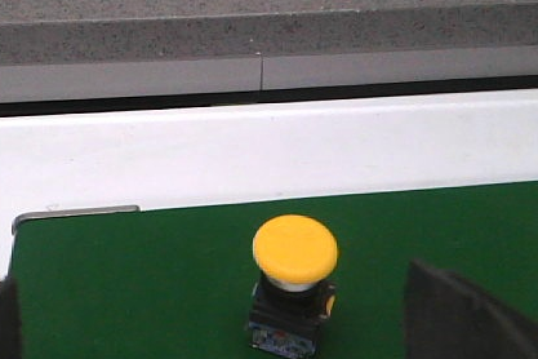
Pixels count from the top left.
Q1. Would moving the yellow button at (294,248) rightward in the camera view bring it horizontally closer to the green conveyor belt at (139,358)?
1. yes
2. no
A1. 2

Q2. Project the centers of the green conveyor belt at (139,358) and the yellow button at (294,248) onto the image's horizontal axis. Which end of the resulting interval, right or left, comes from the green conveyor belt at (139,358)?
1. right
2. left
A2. 2

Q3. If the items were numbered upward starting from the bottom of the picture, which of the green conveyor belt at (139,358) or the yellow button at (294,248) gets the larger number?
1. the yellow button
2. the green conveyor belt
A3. 1

